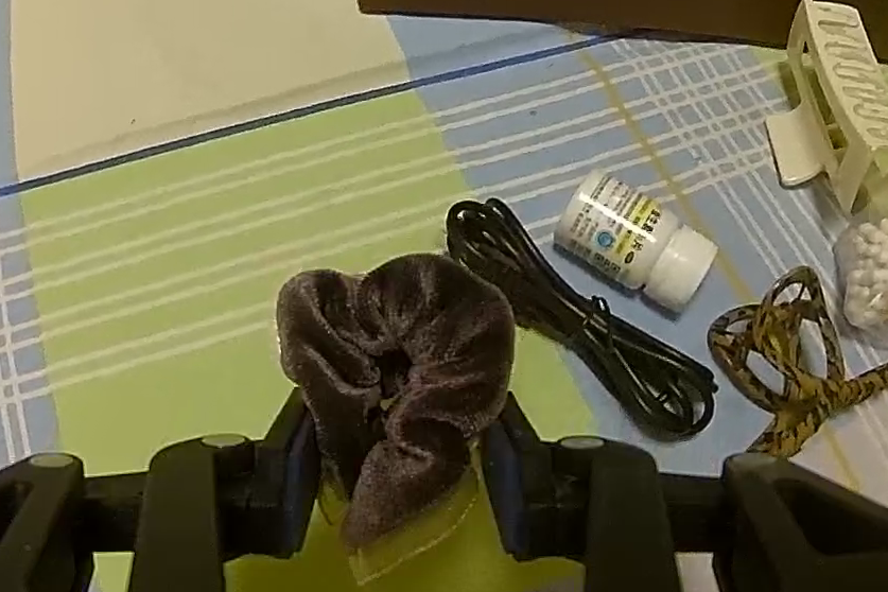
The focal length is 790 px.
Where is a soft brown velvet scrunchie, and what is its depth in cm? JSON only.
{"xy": [395, 363], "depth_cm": 13.8}
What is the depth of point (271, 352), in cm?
22.2
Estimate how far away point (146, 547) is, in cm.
7.4
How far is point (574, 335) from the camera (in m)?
0.219
